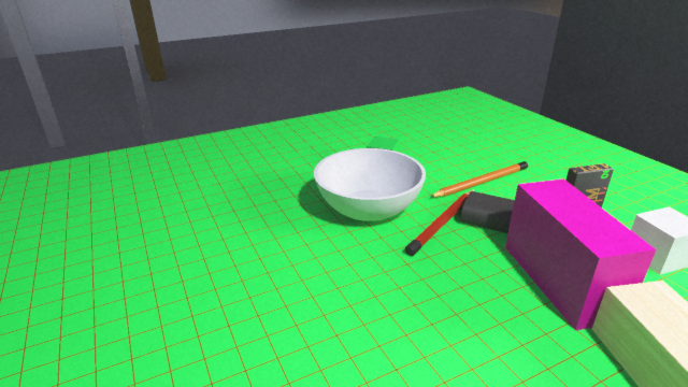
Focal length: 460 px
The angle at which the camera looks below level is 30 deg.
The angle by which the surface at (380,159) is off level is 72 deg.
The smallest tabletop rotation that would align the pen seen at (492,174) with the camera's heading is 60 deg.
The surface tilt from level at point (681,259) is 90 deg.
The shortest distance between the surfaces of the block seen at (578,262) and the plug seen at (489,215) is 0.004 m.
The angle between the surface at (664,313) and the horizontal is 0 deg.
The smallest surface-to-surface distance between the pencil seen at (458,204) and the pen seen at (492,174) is 0.008 m.
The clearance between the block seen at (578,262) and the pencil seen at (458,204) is 0.051 m.
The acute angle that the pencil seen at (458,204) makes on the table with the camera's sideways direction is 52 deg.
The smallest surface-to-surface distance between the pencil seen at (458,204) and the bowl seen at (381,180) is 0.023 m.
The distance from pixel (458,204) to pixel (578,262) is 0.138 m.
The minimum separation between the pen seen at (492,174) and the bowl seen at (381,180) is 0.022 m.
